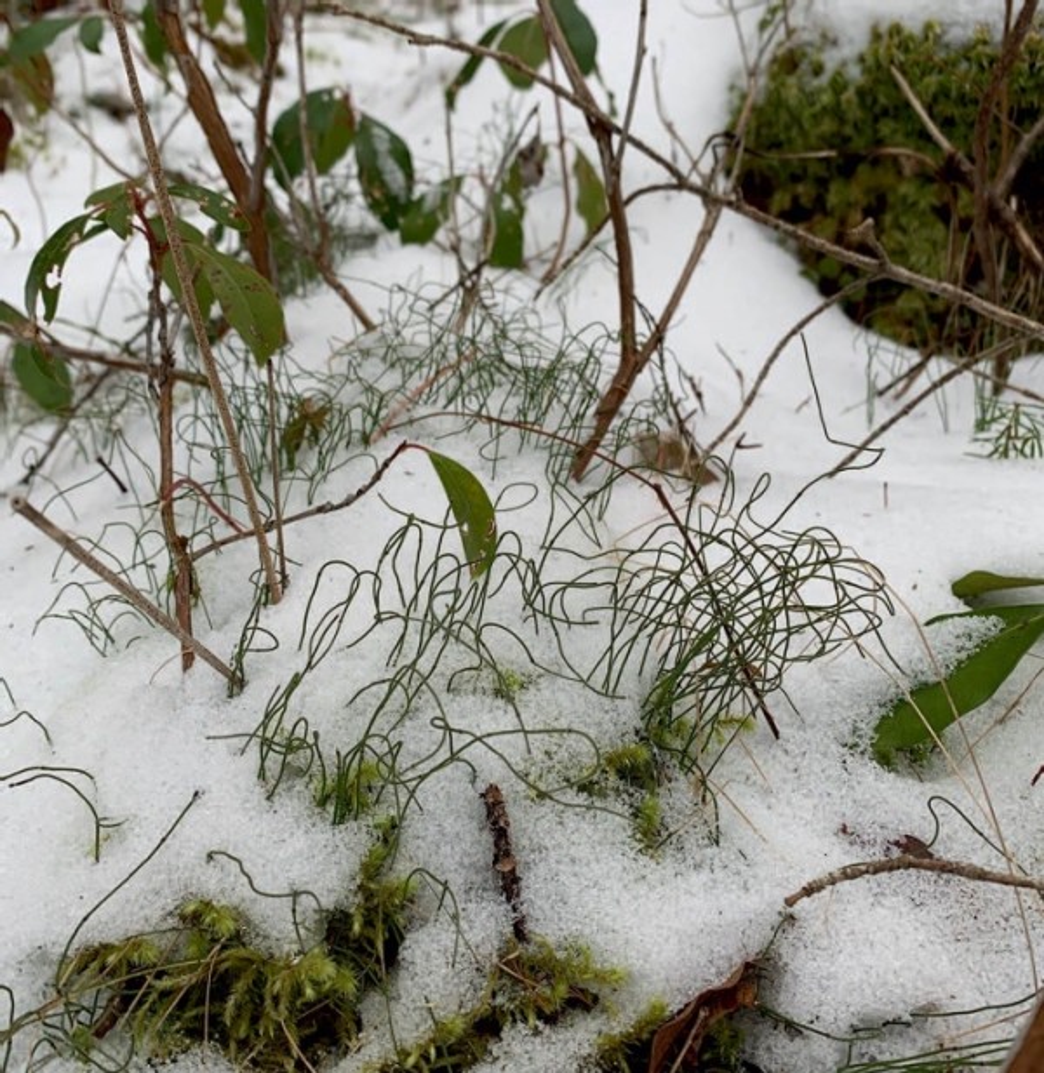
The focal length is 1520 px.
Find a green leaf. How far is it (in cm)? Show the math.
Pixel: (468, 512)
Endpoints: (442, 454), (488, 569)
Span in the image = √((488 - 442)² + (569 - 454)²) = 124 px
Physical span ≈ 5.1 cm
Distance = focal length × physical span / span in the image = 1520 × 5.1 / 124 = 62.5 cm
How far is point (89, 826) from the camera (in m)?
0.64
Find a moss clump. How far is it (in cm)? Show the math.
Pixel: (240, 981)
Endpoints: (77, 1016), (401, 939)
Span in the image = √((401 - 77)² + (1016 - 939)²) = 333 px
Physical span ≈ 13.0 cm
Distance = focal length × physical span / span in the image = 1520 × 13.0 / 333 = 59.3 cm
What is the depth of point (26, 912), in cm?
60.8
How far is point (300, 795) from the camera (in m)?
0.64
